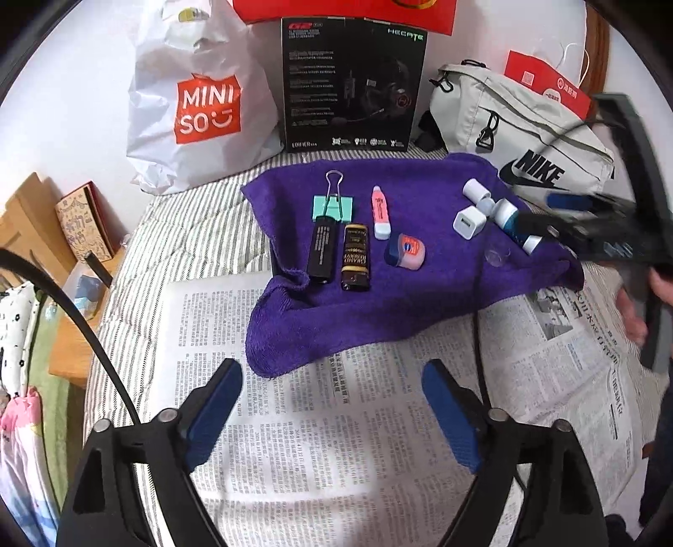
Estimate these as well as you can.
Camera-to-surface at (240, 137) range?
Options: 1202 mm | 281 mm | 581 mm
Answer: 281 mm
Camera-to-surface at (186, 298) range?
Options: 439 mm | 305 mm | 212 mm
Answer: 212 mm
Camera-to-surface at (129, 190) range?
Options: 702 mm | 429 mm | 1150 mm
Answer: 429 mm
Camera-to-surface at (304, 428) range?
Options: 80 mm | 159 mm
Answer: 159 mm
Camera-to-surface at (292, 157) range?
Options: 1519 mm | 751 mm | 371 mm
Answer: 371 mm
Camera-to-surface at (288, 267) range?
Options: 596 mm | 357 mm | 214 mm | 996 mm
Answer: 214 mm
